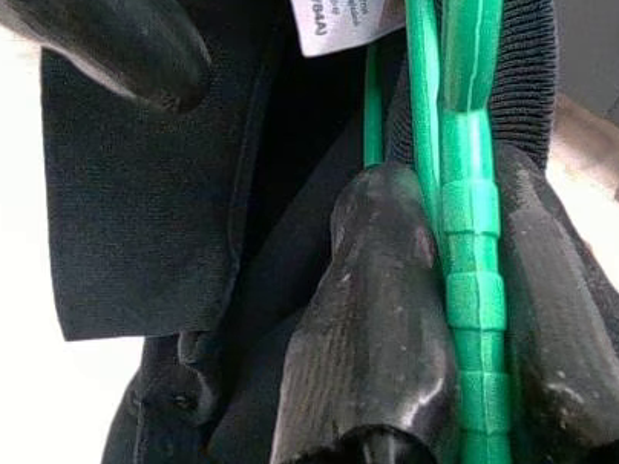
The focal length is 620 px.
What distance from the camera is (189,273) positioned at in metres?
0.174

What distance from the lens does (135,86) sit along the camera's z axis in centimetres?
10.8

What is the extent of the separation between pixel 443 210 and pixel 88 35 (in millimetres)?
63

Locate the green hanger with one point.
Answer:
(469,94)

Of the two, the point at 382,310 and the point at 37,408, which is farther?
the point at 37,408

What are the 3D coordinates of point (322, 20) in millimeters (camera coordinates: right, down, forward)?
(3, -44, 127)

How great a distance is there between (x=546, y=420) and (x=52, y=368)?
35.17 inches

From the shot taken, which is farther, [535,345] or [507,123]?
[507,123]

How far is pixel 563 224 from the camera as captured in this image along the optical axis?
0.073 m

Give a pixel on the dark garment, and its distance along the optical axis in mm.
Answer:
[163,184], 158 mm

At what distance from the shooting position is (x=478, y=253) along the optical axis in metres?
0.066

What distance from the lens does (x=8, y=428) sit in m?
0.794

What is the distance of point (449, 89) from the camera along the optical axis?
0.235 ft

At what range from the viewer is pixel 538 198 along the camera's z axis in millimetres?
75

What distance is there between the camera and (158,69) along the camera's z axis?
10.5 cm

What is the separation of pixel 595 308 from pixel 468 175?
0.020 metres

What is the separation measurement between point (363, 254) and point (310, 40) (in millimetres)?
75

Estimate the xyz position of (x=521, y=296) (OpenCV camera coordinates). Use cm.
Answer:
(2.2, 0.7, 6.2)

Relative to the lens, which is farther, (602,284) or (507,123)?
(507,123)
